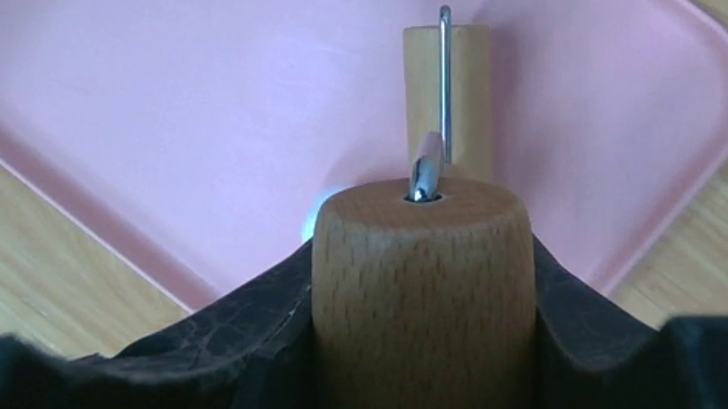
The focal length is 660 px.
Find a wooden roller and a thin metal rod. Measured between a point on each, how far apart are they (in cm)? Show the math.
Wooden roller: at (423, 266), depth ~ 8.4 cm
Thin metal rod: at (444, 11), depth ~ 23.0 cm
Difference in the image plane ~ 6.1 cm
Depth difference = 23.0 - 8.4 = 14.6 cm
Distance = sqrt(difference in the image plane**2 + depth difference**2) = sqrt(6.1**2 + 14.6**2) = 15.8 cm
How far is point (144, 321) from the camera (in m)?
0.300
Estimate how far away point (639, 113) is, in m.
0.253
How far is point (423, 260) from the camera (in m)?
0.084
